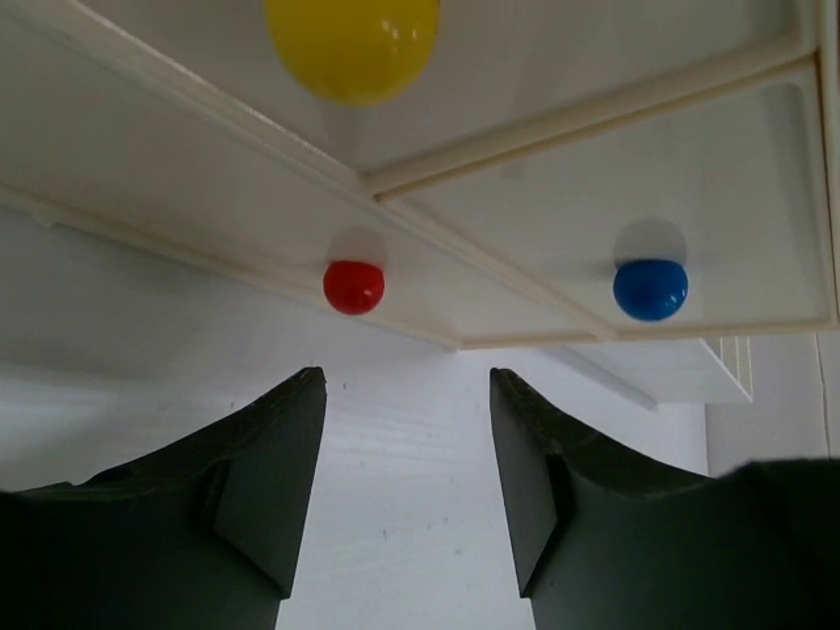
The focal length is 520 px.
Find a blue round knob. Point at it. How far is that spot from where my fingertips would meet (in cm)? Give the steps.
Where the fingertips would meet: at (403, 378), depth ~ 14.9 cm
Blue round knob: at (649, 288), depth ~ 13.5 cm
Forward = object depth - fingertip depth = 13.5 - 14.9 = -1.4 cm
Right of the fingertips ~ 6.5 cm
Down from the fingertips ~ -2.5 cm
Total distance = sqrt(forward**2 + right**2 + down**2) = sqrt((-1.4)**2 + 6.5**2 + (-2.5)**2) = 7.1 cm
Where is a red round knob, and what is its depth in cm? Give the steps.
Position in the image: (355, 285)
Edge pixels: (323, 288), (383, 288)
Size in the image = 383 - 323 = 60 px
True size ~ 1.9 cm
Distance from the camera = focal length * true size / size in the image = 520 * 1.9 / 60 = 16.5 cm
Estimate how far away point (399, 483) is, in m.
0.23
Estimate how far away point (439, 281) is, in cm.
16.6
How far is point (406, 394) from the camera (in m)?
0.24
